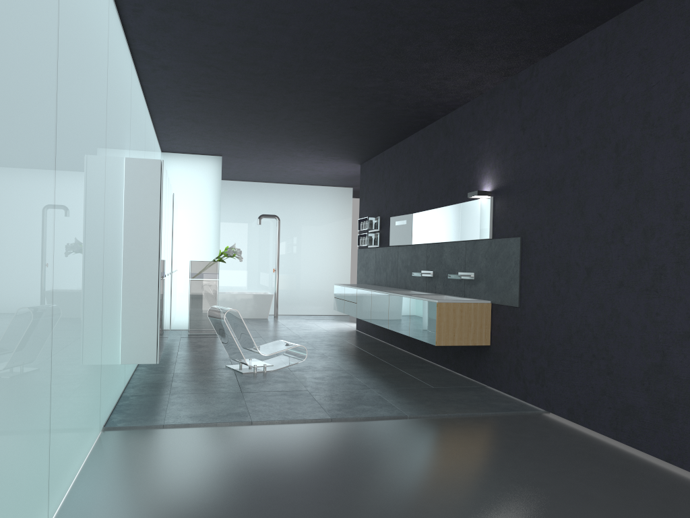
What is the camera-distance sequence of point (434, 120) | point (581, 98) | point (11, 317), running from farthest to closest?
1. point (434, 120)
2. point (581, 98)
3. point (11, 317)

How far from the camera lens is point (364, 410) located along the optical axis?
614 cm

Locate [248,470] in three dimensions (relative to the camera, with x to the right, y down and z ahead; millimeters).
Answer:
(-696, 1436, 4328)

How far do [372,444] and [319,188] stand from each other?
1299 centimetres

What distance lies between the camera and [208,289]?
1216 cm

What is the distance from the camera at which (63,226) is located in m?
3.51

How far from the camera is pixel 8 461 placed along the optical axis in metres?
2.57

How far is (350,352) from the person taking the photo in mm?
10197

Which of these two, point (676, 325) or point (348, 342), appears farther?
point (348, 342)

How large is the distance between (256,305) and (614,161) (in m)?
11.7

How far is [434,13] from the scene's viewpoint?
17.8ft

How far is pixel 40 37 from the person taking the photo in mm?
2923

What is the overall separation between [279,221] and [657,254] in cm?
1238

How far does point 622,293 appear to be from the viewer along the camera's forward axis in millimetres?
5220

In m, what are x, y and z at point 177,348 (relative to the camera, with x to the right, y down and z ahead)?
(-2.84, 1.29, 10.13)

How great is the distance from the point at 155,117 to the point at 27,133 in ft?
24.0

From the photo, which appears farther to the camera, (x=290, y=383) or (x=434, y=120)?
(x=434, y=120)

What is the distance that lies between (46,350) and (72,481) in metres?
1.27

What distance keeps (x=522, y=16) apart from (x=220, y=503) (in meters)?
4.78

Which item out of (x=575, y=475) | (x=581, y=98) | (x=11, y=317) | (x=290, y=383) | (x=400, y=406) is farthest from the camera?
(x=290, y=383)

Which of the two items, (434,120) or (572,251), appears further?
(434,120)

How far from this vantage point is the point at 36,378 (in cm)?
298

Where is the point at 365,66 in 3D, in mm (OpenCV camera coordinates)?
(238, -2375, 6908)
